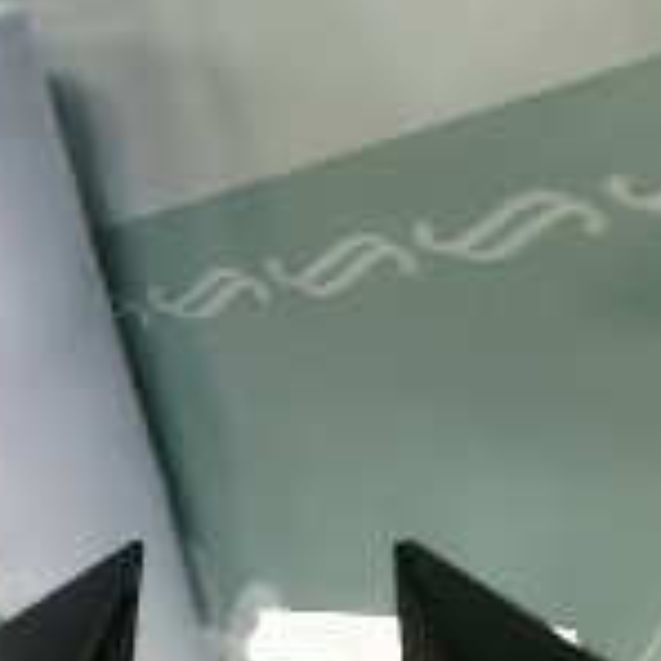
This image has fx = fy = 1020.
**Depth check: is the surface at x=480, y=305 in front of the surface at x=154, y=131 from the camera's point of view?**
Yes.

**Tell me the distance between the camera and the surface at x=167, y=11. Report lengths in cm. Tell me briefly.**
21.0 cm.

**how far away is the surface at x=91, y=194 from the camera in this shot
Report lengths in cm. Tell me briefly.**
About 24.1 cm.

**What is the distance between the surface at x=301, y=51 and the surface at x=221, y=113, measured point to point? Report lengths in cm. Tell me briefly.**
Around 2.5 cm.

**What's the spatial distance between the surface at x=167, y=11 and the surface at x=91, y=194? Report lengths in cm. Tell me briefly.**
5.1 cm

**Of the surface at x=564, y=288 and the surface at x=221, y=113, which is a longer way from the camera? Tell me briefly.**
The surface at x=221, y=113 is the more distant one.

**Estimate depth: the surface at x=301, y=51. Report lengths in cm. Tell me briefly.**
Somewhere near 19.3 cm.

